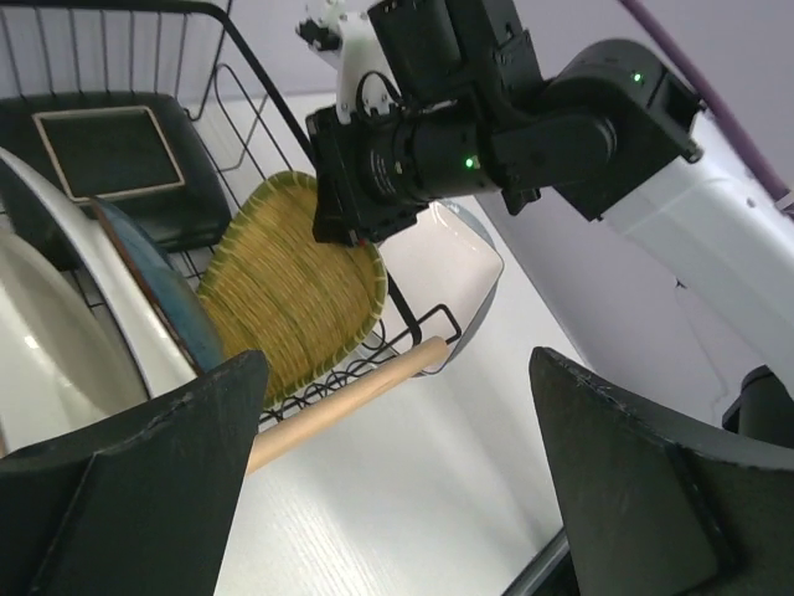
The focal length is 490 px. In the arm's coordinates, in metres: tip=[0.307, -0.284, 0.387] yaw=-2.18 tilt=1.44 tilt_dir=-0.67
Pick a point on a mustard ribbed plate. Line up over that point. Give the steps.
Mustard ribbed plate: pixel (289, 298)
Going straight down, the gripper lands at: (212, 514)
Offset right in the picture ~ 0.019 m
Offset up in the picture ~ 0.169 m
Picture right, in the arm's axes = (cos(yaw), sin(yaw)) = (cos(-2.18), sin(-2.18)) = (-0.572, -0.820)
Picture up, in the arm's axes = (-sin(yaw), cos(yaw)) = (0.820, -0.572)
Move = offset right * picture right + offset up * picture up = 0.019 * (-0.572, -0.820) + 0.169 * (0.820, -0.572) = (0.128, -0.112) m
Goal = tip + move = (0.307, -0.284) + (0.128, -0.112) = (0.435, -0.396) m
Length of the move = sqrt(0.128**2 + (-0.112)**2) = 0.170 m
Lined up already (within 0.02 m)? 0.170 >= 0.02, so no
